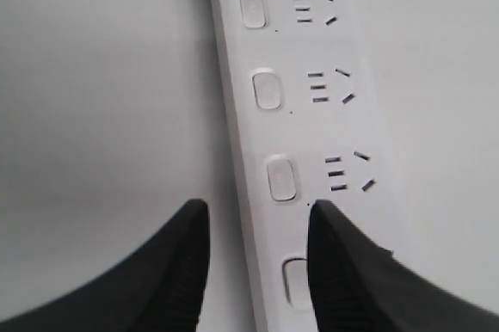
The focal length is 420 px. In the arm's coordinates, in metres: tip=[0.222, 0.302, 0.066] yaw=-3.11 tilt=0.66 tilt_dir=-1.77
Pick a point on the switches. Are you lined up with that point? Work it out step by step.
Switches: pixel (282, 180)
Where the gripper would land if lowered vertically: (221, 254)
Error right in the picture ≈ 0.022 m
Error up in the picture ≈ 0.030 m
Picture right, in the arm's axes = (cos(yaw), sin(yaw)) = (cos(-3.11), sin(-3.11)) = (-1.000, -0.032)
Picture up, in the arm's axes = (-sin(yaw), cos(yaw)) = (0.032, -1.000)
Move = error right × picture right + error up × picture up = 0.022 × (-1.000, -0.032) + 0.030 × (0.032, -1.000) = (-0.021, -0.031) m
New position = tip + move = (0.222, 0.302) + (-0.021, -0.031) = (0.201, 0.271) m
Distance to move = √((-0.021)² + (-0.031)²) = 0.037 m
Lined up (within 0.02 m)? 0.037 ≥ 0.02, so no
